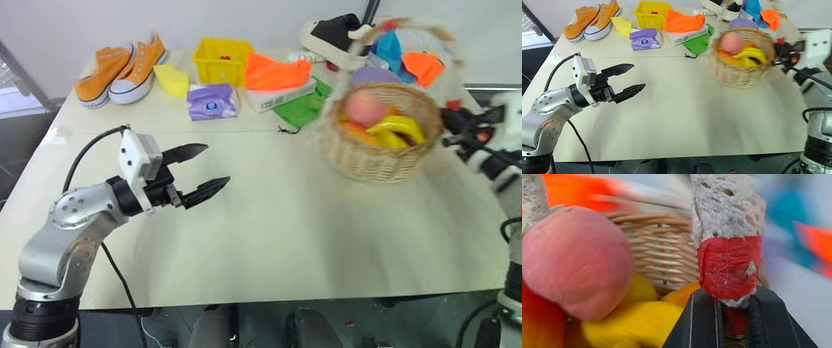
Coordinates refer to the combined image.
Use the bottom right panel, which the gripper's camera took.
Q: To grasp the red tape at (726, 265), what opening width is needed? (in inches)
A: 0.6
